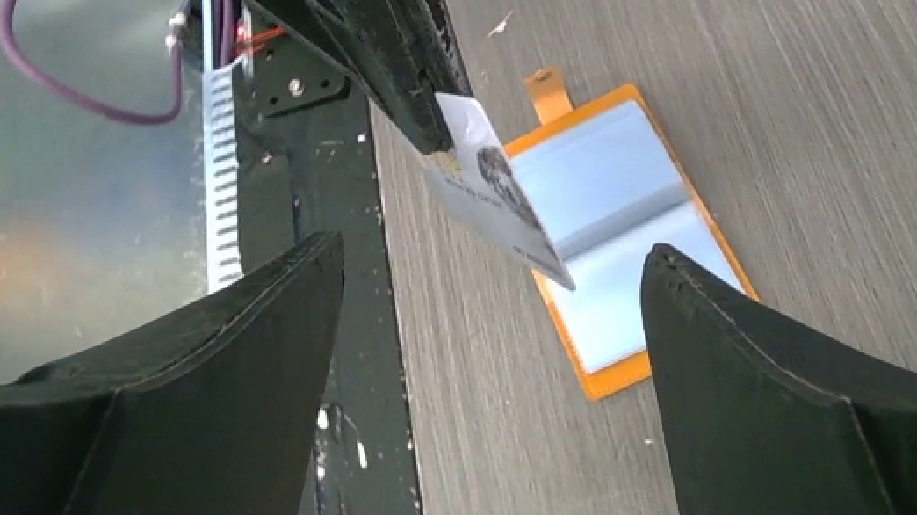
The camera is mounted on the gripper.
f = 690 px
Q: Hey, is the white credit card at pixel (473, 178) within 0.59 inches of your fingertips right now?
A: no
